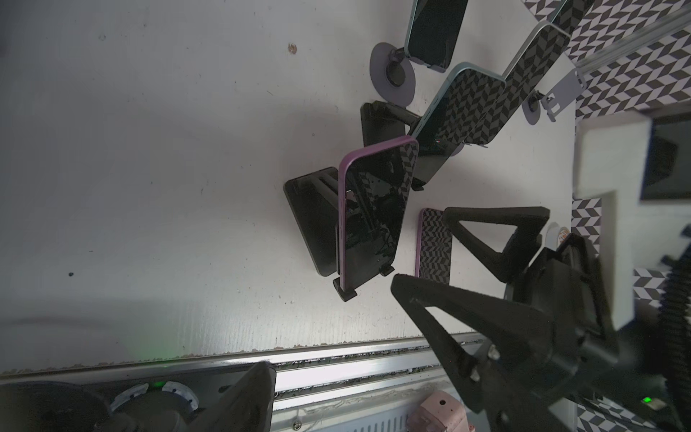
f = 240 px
Relative to the camera, the point at (116,242) sits at a depth of 20.7 cm.
Of the point at (178,114) and the point at (252,17), the lower depth value goes to the point at (178,114).
Looking at the point at (425,396) and the point at (85,81), the camera sits closer to the point at (85,81).
